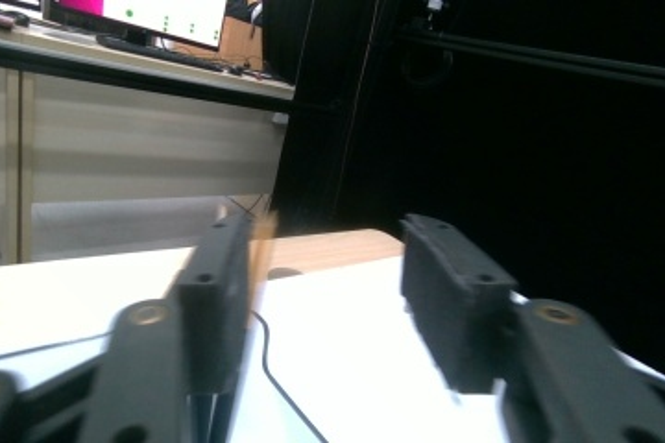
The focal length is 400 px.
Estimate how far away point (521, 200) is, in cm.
108.7
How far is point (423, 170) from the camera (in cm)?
132.8
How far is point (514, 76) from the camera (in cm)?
109.6
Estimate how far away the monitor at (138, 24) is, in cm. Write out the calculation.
True span ≈ 58.0 cm
Endpoints: (71, 24), (222, 24)
Span in pixels = 222 - 71 = 151 px
Depth = focal length * true span / span in pixels = 400 * 58.0 / 151 = 153.6 cm
